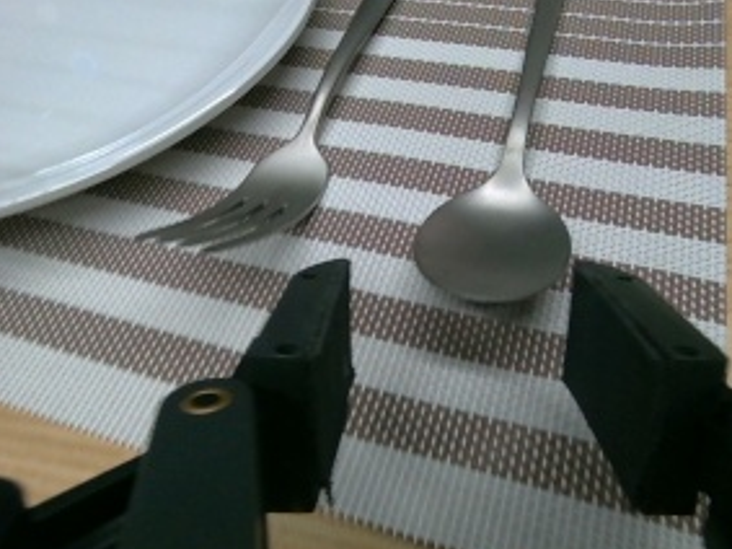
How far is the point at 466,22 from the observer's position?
19.3 centimetres

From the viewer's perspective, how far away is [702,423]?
0.212 ft

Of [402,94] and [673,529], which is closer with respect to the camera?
[673,529]

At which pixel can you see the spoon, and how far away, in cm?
(492,231), 12.3 cm

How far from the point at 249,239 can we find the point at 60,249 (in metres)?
0.057

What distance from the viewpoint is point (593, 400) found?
0.083 meters

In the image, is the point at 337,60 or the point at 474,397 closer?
the point at 474,397

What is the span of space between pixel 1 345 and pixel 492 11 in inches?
7.08

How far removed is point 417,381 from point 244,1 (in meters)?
0.161

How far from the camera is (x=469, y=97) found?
170mm

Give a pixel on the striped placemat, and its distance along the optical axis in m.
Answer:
[645, 112], 0.156 m

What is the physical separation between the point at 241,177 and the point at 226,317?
0.046m

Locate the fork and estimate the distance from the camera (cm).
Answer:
(257,208), 14.9 cm

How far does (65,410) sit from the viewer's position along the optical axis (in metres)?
0.130

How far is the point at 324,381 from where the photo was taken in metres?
0.076

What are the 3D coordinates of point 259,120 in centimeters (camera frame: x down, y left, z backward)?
(-4.8, 3.2, -17.7)

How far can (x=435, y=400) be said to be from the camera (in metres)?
0.117

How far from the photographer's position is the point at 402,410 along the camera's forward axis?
0.117 meters

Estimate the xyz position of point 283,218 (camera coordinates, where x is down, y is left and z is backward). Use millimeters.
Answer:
(-14, 21, -147)
